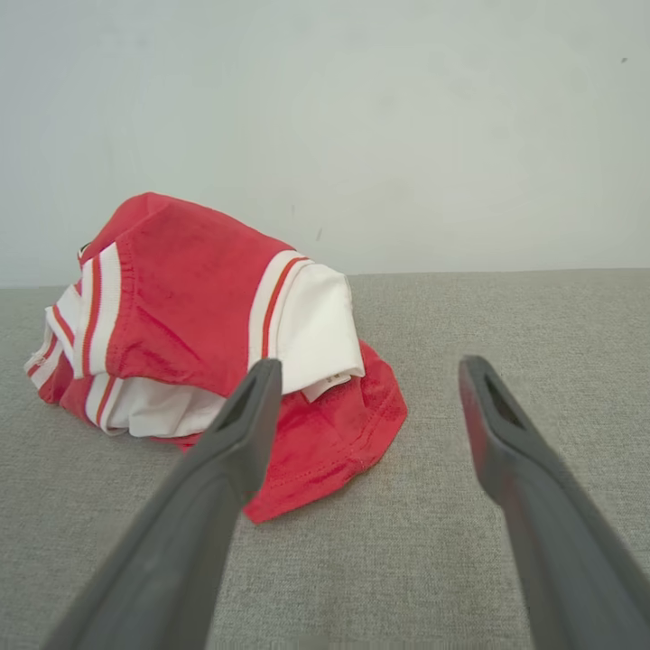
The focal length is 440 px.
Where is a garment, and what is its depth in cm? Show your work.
Pixel: (199, 299)
Edge pixels: (81, 273), (386, 448)
Apparent size = sqrt((386 - 81)**2 + (448 - 273)**2) = 352 px
Physical size ~ 17.2 cm
Depth = focal length * physical size / apparent size = 440 * 17.2 / 352 = 21.5 cm
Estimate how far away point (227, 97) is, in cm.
54.5
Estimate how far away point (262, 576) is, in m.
0.193
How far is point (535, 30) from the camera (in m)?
0.487
